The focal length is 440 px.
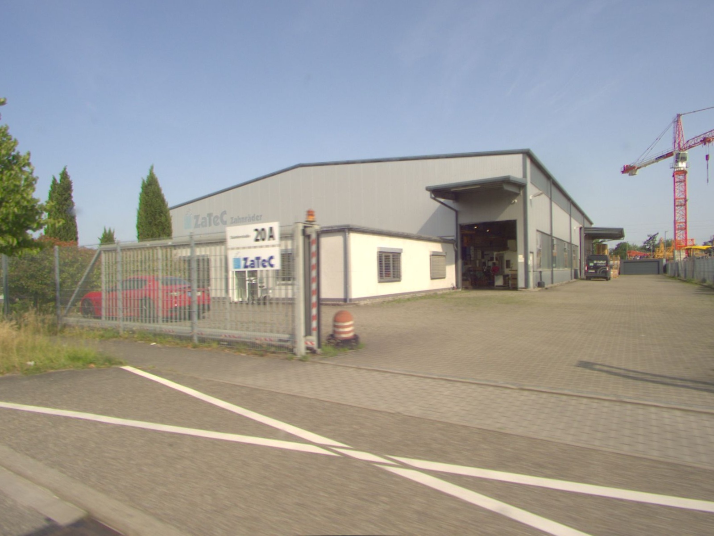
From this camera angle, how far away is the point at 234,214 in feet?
124

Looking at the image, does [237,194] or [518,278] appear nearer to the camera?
[518,278]

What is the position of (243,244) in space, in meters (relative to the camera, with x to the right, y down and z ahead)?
(-1.98, -0.40, 7.66)

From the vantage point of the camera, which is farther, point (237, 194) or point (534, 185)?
point (237, 194)

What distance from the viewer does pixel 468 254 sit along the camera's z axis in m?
43.8

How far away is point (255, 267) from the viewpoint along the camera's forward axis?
7532 mm

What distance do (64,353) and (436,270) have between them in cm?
1957

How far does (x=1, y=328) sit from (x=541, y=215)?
28317 millimetres

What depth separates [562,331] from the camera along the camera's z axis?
9954 mm

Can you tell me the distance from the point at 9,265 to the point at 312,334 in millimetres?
10012

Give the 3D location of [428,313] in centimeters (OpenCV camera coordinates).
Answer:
(229, 141, 1399)

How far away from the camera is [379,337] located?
30.2 ft

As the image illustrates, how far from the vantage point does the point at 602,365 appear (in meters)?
6.43

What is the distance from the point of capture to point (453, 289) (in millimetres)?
26793

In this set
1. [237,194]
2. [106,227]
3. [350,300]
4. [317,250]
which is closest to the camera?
[317,250]

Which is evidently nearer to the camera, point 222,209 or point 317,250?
point 317,250

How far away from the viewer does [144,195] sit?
70.6 feet

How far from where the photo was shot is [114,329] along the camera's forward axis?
973 cm

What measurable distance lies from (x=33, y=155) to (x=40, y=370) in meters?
3.88

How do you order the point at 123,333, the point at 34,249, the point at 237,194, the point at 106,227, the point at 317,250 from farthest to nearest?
the point at 106,227, the point at 237,194, the point at 123,333, the point at 34,249, the point at 317,250

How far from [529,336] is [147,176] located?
19.6 meters

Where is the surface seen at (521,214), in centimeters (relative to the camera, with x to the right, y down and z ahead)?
(945, -295, 2546)

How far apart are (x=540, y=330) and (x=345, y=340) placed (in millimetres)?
5233
